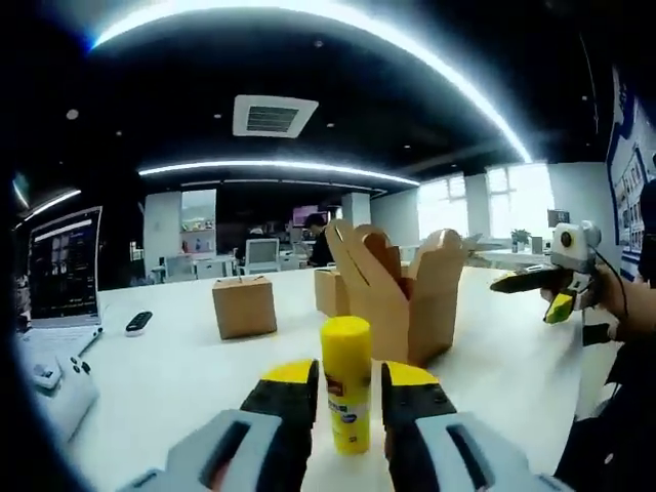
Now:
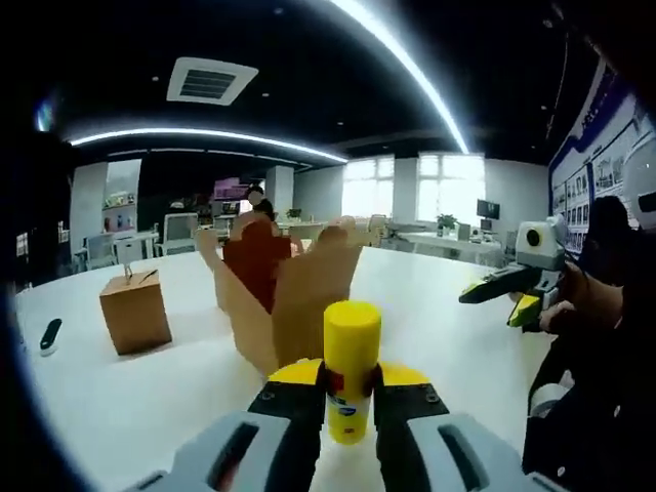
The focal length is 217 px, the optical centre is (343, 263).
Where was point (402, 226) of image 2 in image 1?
[478, 245]
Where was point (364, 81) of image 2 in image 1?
[420, 102]
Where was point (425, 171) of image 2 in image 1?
[495, 186]
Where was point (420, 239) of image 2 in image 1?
[496, 256]
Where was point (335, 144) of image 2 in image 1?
[405, 167]
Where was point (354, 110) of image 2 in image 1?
[417, 131]
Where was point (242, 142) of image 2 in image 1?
[314, 172]
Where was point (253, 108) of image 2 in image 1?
[320, 138]
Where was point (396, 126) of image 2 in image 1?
[459, 143]
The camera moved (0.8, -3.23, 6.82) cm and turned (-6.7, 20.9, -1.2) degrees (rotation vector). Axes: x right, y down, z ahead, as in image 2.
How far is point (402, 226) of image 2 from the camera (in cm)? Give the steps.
Same point in image 1: (478, 245)
Lens distortion: too large to triangulate
Depth by eye ≈ 474.1 cm
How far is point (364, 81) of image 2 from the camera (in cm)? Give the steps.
Same point in image 1: (420, 102)
Lens distortion: too large to triangulate
Depth by eye ≈ 189.5 cm
